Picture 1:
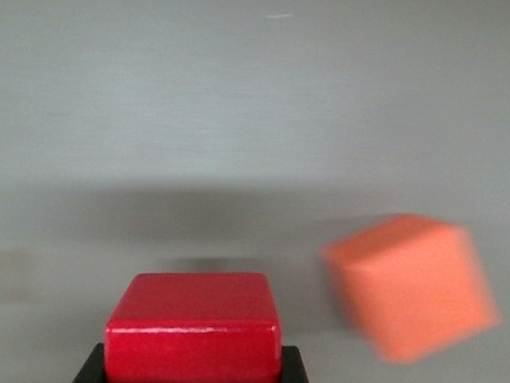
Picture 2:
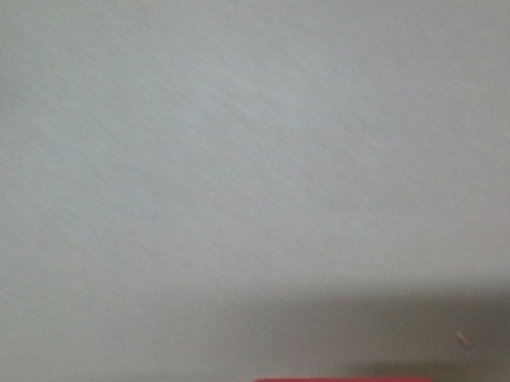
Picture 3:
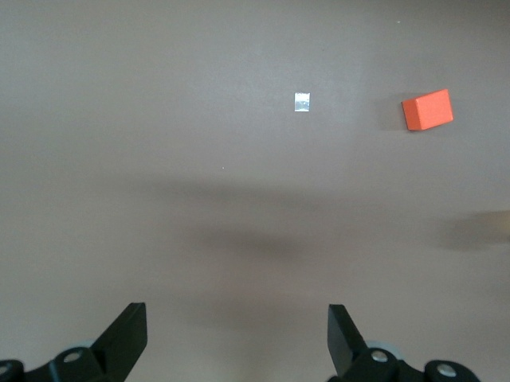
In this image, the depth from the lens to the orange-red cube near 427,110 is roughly 47.1 cm.
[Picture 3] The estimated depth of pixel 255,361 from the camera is 61.8 cm.
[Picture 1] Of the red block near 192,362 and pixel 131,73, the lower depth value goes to the red block near 192,362.
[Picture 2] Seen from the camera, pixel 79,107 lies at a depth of 27.5 cm.
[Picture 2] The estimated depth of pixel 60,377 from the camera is 27.3 cm.
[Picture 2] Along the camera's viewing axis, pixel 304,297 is 25.9 cm out.
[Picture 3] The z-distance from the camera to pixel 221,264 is 57.8 cm.
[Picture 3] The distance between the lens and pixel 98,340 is 11.5 cm.
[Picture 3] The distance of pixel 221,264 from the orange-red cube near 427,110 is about 43.3 cm.
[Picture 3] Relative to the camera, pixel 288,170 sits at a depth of 54.0 cm.
